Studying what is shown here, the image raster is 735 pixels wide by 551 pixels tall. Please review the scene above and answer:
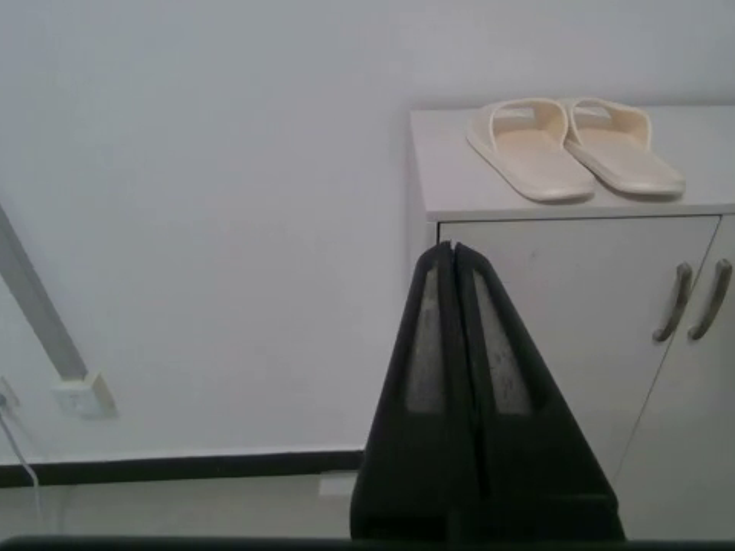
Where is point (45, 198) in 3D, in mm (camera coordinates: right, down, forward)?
(-414, -99, 677)

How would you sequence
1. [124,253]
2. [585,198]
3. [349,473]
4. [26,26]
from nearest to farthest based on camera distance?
1. [585,198]
2. [26,26]
3. [124,253]
4. [349,473]

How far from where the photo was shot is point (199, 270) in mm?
732

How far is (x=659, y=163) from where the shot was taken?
0.416m

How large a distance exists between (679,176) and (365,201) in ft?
1.270

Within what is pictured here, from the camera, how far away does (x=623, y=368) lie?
1.599ft

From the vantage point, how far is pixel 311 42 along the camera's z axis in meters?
0.580

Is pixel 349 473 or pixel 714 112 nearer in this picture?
pixel 714 112

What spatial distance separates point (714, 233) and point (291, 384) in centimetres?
66.2

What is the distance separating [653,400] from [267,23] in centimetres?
60.1

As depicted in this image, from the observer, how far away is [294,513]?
92.2cm

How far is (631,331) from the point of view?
0.459 meters

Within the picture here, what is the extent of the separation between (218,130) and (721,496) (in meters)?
0.833

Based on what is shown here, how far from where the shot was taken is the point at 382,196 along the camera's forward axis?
2.206 feet

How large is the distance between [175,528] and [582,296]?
0.821 metres

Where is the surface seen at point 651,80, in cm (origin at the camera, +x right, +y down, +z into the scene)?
(36.0, -24.8, 60.1)

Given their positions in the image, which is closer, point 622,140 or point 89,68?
point 622,140

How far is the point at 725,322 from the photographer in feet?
1.492

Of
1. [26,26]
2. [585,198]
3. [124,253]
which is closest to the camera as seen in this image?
[585,198]

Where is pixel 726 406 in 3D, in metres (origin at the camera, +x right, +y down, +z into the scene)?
(0.408, 0.149, 0.524)

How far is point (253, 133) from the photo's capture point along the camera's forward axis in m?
0.632

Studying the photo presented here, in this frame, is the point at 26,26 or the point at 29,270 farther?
the point at 29,270

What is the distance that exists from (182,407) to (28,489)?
1.228 feet
